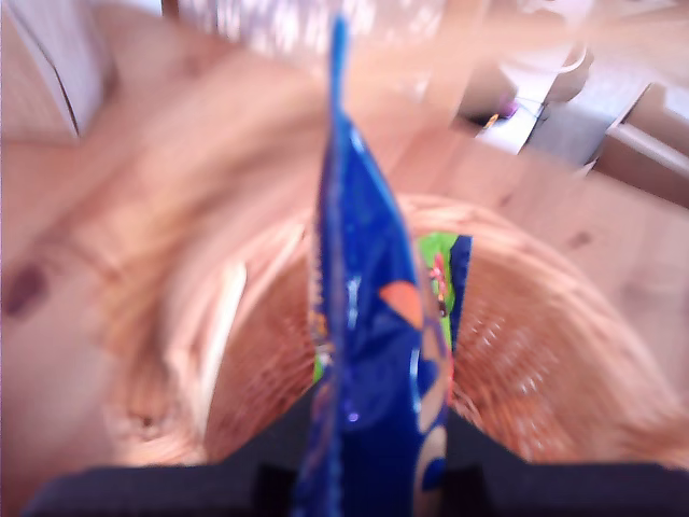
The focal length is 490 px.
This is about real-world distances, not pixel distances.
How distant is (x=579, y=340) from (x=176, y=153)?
34.2 cm

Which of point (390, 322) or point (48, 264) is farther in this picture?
point (48, 264)

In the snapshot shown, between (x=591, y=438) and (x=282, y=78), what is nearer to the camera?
(x=591, y=438)

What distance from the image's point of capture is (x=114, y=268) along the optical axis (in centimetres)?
34.2

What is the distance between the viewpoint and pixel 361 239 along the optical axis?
7.4 centimetres

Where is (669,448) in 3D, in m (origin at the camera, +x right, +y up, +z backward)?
(0.107, -0.062, -0.164)

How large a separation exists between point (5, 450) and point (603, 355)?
0.309 metres

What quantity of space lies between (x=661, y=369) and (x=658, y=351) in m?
0.013

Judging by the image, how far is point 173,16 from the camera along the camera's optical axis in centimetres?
52.1

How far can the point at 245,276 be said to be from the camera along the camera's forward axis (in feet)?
0.667

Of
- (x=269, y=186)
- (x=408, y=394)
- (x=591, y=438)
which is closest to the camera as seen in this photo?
(x=408, y=394)

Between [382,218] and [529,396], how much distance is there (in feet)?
0.636

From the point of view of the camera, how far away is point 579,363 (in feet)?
0.649

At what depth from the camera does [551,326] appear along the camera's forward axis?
0.687ft

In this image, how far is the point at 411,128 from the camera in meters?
0.442

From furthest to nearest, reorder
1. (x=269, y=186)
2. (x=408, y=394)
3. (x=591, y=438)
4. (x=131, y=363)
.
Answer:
(x=269, y=186) > (x=131, y=363) > (x=591, y=438) > (x=408, y=394)

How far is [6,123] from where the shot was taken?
1.273 ft

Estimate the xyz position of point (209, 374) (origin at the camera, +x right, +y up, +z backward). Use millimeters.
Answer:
(-53, -41, -181)

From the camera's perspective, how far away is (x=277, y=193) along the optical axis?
389 millimetres

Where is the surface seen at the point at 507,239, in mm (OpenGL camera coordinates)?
(72, 12, -226)

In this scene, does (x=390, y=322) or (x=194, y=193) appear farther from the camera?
(x=194, y=193)

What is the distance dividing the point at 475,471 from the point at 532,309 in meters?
0.168

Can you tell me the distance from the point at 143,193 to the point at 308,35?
214 millimetres
